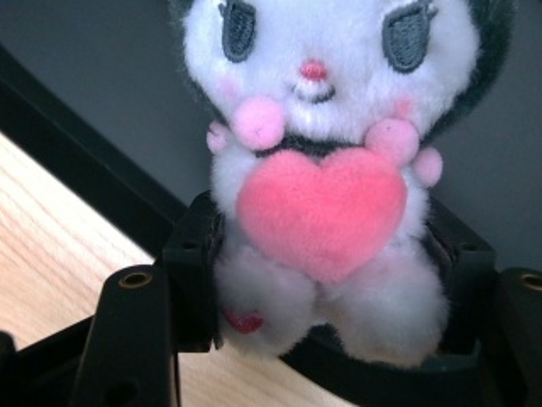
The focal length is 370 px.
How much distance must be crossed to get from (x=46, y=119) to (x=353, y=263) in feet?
0.38

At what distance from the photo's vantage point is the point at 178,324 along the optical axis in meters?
0.08

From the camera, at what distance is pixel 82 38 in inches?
5.02

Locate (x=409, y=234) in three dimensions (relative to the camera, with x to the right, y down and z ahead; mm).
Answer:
(31, 7, 83)

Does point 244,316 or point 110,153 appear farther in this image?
point 110,153

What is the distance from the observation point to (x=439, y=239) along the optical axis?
81mm

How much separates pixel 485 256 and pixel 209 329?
6.0cm

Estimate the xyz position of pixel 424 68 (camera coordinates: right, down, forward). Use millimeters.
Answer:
(30, -26, 70)

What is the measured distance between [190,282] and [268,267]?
17 mm

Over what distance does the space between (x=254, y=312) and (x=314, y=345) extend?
0.206ft

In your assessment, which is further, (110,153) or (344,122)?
(110,153)

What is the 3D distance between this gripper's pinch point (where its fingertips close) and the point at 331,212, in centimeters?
4.1

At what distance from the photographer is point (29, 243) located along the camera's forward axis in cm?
13.8

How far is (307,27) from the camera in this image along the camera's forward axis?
70 millimetres

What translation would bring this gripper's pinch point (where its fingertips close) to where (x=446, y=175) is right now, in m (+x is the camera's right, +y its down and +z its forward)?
(0.049, -0.018, 0.014)

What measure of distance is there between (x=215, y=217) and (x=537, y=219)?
0.11 meters

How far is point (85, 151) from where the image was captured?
12.8 centimetres

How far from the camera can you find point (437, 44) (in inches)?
2.72

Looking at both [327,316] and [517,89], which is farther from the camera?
[517,89]

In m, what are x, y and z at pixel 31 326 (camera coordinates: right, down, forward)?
(-0.091, 0.047, 0.141)

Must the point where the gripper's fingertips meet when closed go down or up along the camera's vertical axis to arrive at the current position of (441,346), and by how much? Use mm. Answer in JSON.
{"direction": "down", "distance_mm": 24}

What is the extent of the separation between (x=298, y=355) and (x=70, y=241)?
0.302 feet

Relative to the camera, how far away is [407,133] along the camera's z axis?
0.237 ft

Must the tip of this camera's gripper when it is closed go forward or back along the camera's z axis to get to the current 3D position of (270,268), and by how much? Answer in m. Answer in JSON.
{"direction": "back", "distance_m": 0.033}

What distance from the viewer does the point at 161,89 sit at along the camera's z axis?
128mm
